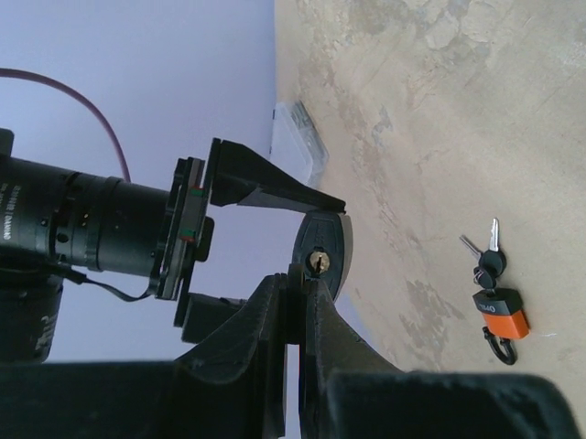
**Question:** Of the point at 48,314 and the point at 93,102, which is a longer way from the camera? Answer in JSON.
**Answer:** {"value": "point at 93,102"}

**Question:** how far away is the point at 455,43 from the camera in this shot
Measure in cm. A rough figure will do. Answer in JSON.
**Answer:** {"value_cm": 33}

**Question:** How far is the point at 315,152 from where the picture was taken? Measure in cm. A rough figure will do. Answer in JSON.
**Answer:** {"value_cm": 67}

**Question:** How much distance lies between the point at 536,416 and the point at 455,43, point to point? Measure in cm. A rough figure will do. Answer in JSON.
**Answer:** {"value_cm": 36}

**Question:** Determine whether the point at 396,143 or the point at 536,416 is closer to the camera. Answer in JSON.
**Answer:** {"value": "point at 536,416"}

**Question:** Is the camera more than 16 centimeters away from the point at 320,230? Answer in JSON.
**Answer:** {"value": true}

**Question:** The point at 320,230 to the point at 48,314, how far? Measure in cm. A rough figure will do. Answer in JSON.
**Answer:** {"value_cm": 17}

